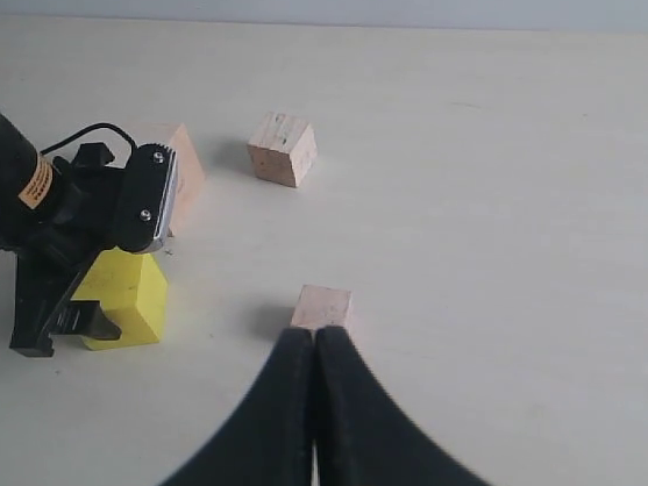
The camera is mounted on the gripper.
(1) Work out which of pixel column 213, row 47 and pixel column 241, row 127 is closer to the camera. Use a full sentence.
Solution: Between pixel column 213, row 47 and pixel column 241, row 127, the one more in the foreground is pixel column 241, row 127.
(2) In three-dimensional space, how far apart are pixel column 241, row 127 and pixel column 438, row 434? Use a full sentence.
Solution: In the real scene, pixel column 241, row 127 and pixel column 438, row 434 are separated by 38.7 centimetres, point to point.
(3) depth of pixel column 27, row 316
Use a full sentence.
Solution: Pixel column 27, row 316 sits 36.2 centimetres from the camera.
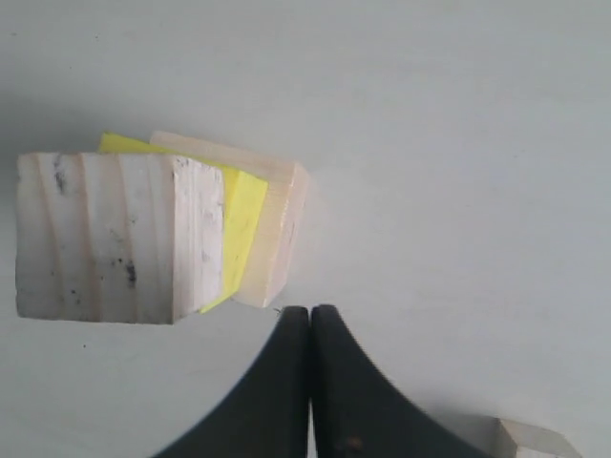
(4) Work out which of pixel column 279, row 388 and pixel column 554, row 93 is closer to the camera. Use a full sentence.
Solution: Between pixel column 279, row 388 and pixel column 554, row 93, the one more in the foreground is pixel column 279, row 388.
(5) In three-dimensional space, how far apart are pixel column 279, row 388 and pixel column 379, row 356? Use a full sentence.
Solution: In the real scene, pixel column 279, row 388 and pixel column 379, row 356 are separated by 25.3 centimetres, point to point.
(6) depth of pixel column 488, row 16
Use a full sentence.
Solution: Pixel column 488, row 16 sits 32.0 centimetres from the camera.
